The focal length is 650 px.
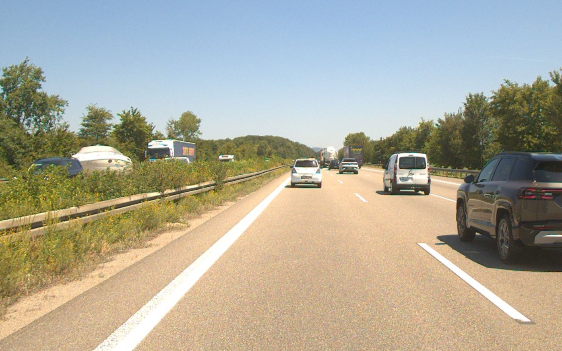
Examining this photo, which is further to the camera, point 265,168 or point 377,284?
point 265,168

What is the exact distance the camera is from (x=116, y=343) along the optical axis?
5542 millimetres

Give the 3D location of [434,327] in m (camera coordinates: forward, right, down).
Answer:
(6.00, 1.43, 1.35)

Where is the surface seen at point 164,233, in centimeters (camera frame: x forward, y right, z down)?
(1362, -239, 114)

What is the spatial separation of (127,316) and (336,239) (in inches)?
259

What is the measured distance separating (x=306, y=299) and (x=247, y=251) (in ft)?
12.3

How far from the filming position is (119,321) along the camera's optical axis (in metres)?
6.27

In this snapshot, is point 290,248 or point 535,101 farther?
point 535,101

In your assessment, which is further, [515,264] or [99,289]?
[515,264]

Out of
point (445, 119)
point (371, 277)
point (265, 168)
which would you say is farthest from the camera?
point (445, 119)

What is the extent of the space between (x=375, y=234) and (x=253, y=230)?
2.65m

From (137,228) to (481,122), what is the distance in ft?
194

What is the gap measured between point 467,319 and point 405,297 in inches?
45.4

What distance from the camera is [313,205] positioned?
2201 centimetres

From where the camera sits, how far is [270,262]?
9743mm

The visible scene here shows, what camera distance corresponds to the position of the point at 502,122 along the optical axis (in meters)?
58.0

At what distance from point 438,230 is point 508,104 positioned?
43316 millimetres

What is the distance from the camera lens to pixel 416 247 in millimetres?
11369

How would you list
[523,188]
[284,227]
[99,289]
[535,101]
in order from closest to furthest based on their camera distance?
[99,289]
[523,188]
[284,227]
[535,101]

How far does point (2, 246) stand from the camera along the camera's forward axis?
717cm

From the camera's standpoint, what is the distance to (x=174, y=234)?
43.3 feet

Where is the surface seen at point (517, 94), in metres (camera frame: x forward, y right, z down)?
(53.96, 20.09, -6.55)

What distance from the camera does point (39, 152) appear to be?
6479cm
